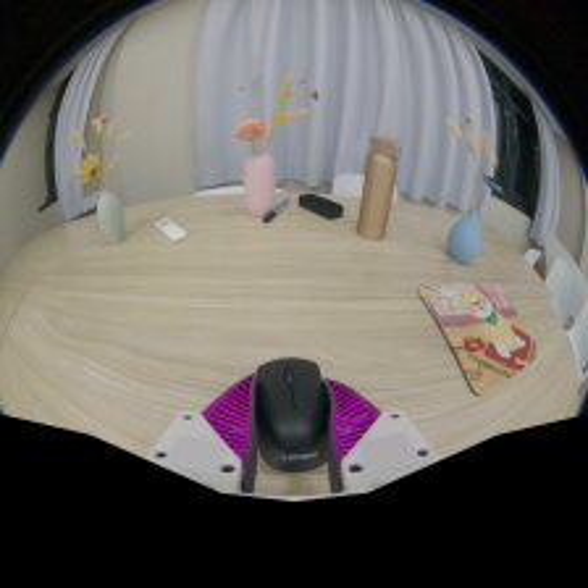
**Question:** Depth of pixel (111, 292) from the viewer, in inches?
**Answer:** 11.7 inches

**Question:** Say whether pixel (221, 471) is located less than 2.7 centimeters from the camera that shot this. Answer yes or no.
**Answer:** no

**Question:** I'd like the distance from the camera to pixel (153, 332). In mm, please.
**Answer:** 249 millimeters

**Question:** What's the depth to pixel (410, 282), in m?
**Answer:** 0.351 meters

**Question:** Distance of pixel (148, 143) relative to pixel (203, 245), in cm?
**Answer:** 96.4 centimeters

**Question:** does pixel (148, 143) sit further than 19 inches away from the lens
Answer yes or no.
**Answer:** yes

